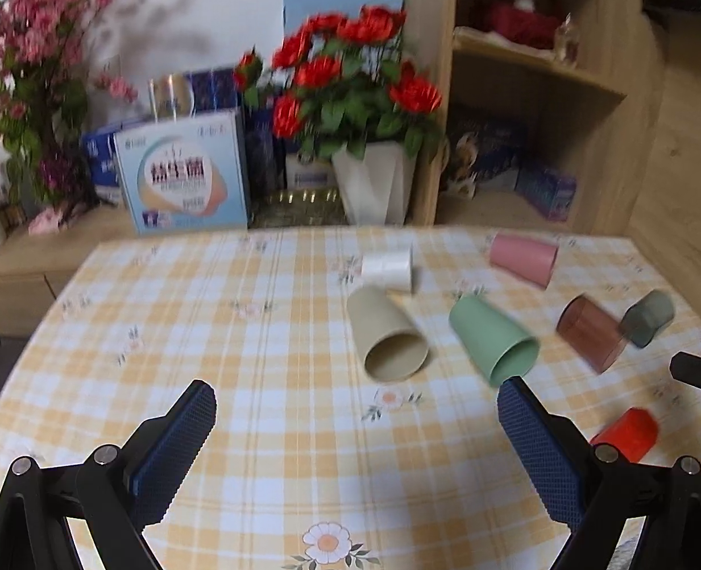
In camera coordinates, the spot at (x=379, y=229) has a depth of 642 millimetres.
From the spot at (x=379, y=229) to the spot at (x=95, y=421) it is 551 millimetres.
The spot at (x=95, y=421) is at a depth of 296 millimetres.
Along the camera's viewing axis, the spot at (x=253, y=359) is 391 millimetres out.
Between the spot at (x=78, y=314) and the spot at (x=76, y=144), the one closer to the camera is the spot at (x=78, y=314).
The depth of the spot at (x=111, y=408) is 315 millimetres.
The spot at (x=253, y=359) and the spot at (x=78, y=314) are 322 millimetres apart.
